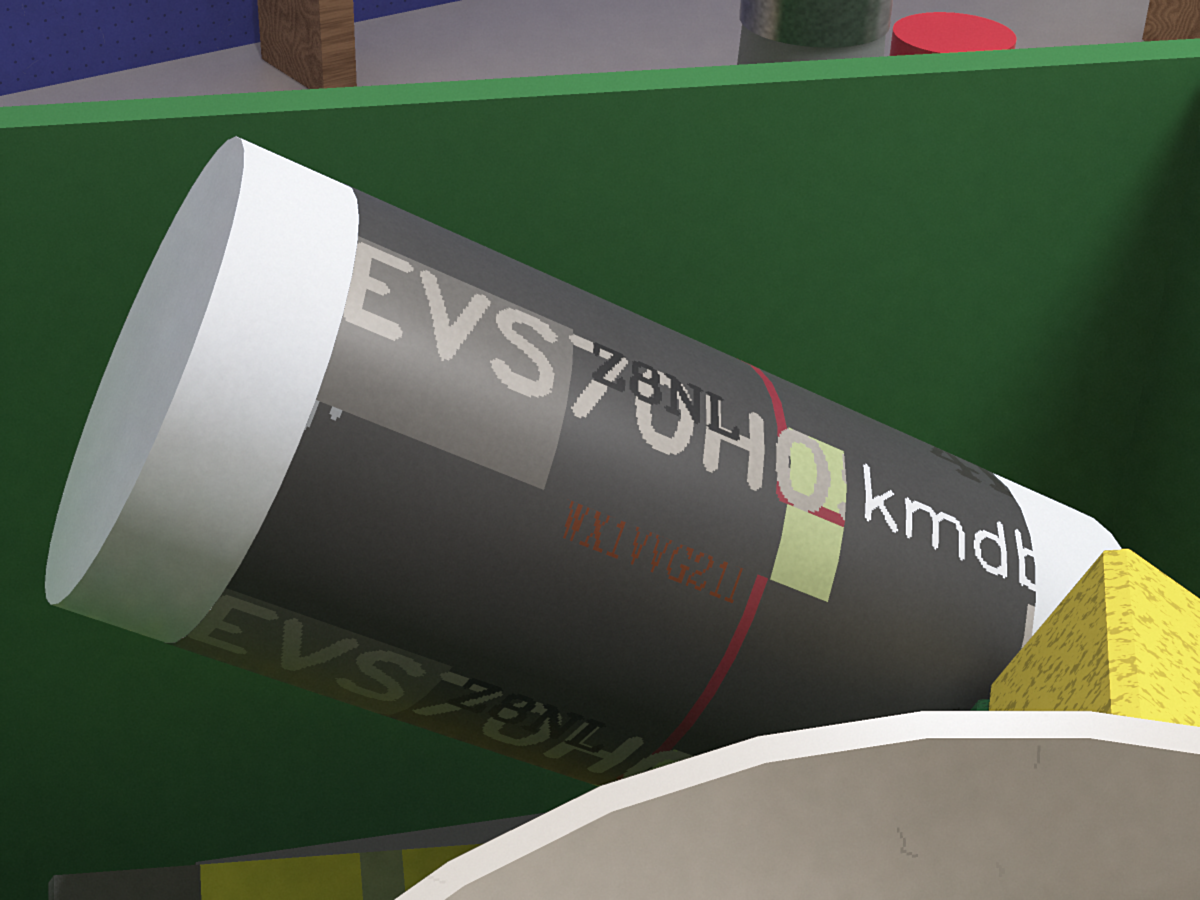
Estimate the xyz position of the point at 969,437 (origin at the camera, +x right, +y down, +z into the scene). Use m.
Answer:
(0.075, -0.003, 0.378)

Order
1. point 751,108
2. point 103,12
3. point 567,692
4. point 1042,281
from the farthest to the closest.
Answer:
point 103,12 > point 1042,281 > point 751,108 > point 567,692

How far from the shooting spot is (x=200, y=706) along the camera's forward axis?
370 mm

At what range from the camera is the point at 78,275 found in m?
0.315

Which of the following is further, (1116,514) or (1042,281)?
(1116,514)

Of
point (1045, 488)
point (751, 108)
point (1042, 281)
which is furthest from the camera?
point (1045, 488)

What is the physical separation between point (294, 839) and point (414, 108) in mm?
166

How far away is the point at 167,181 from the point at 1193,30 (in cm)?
331.7

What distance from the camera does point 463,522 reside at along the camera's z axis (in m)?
0.219

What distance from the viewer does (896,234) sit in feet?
1.142

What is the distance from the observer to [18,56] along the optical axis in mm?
3043

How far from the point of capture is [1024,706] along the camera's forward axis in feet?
0.722

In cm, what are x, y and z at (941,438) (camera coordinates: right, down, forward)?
(6.9, -0.2, 37.7)

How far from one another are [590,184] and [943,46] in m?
0.153

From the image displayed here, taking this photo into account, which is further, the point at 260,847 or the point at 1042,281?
the point at 260,847

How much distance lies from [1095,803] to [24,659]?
23.5cm

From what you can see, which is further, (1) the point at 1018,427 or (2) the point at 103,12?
(2) the point at 103,12

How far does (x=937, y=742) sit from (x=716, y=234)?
174mm

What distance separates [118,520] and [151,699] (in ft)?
0.545

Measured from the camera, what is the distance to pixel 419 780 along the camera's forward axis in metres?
0.394

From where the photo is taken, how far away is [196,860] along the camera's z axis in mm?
392

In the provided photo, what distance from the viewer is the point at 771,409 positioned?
246 millimetres

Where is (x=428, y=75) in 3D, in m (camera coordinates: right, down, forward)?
(-0.295, -0.644, 3.189)
